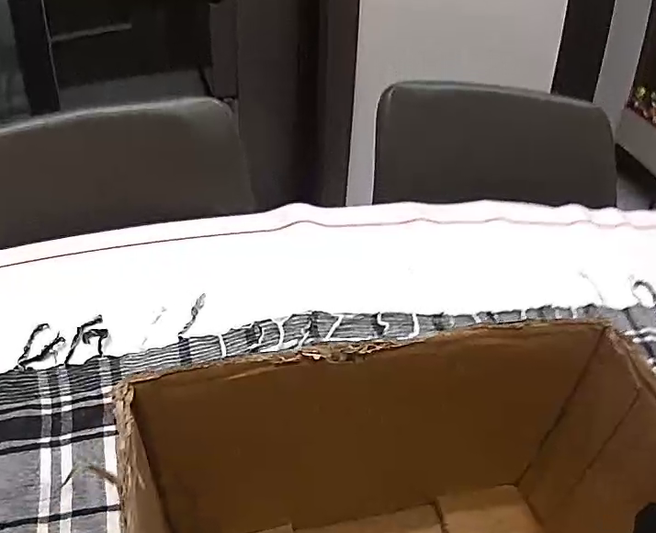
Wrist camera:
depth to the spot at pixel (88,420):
0.355 m
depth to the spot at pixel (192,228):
0.552 m
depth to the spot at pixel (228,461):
0.236 m
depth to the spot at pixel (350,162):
1.523 m
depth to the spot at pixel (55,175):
0.533 m
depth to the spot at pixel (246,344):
0.427 m
